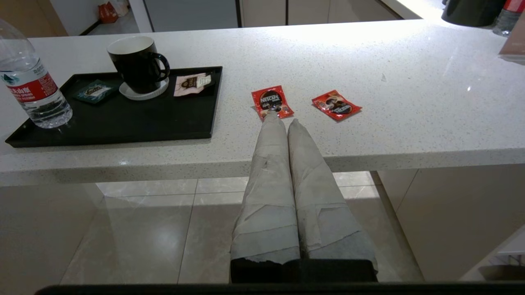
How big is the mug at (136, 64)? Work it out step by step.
Physical size: about 8.5 cm
Edges: (121, 75), (156, 51)
Size in pixels = sqrt((156 - 121)^2 + (75 - 51)^2) = 42 px
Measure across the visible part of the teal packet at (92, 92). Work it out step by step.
Physical size: about 7.0 cm
Edges: (81, 100), (108, 83)
Size in pixels = sqrt((108 - 81)^2 + (100 - 83)^2) = 32 px
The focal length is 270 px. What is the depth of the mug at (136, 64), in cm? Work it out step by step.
Distance = focal length * physical size / size in pixels = 270 * 8.5 / 42 = 54.6 cm
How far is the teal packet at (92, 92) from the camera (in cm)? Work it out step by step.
Distance = focal length * physical size / size in pixels = 270 * 7.0 / 32 = 59.1 cm
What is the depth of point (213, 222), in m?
1.305
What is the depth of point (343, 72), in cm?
61.9
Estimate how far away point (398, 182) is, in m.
1.229
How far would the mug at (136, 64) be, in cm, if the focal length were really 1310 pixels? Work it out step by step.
Distance = focal length * physical size / size in pixels = 1310 * 8.5 / 42 = 265.1 cm
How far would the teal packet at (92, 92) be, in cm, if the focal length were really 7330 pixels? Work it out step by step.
Distance = focal length * physical size / size in pixels = 7330 * 7.0 / 32 = 1603.4 cm
